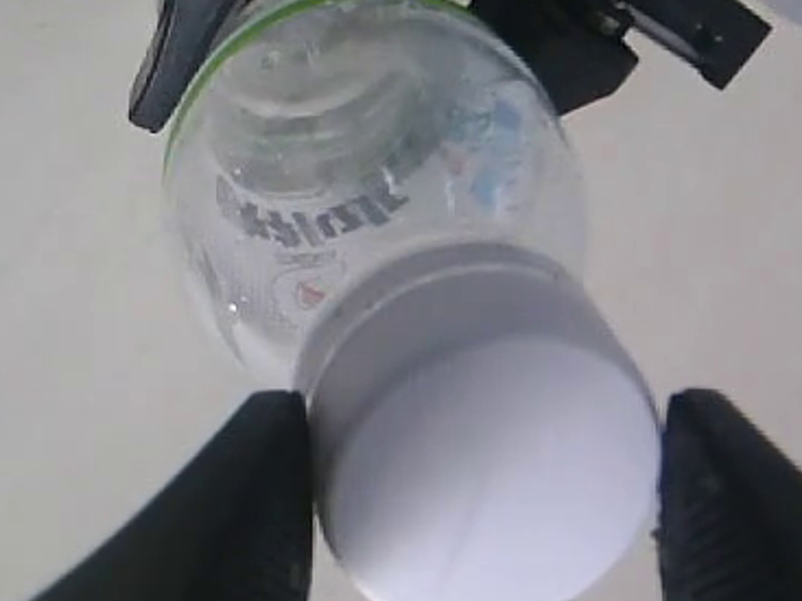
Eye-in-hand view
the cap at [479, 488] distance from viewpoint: 11 cm
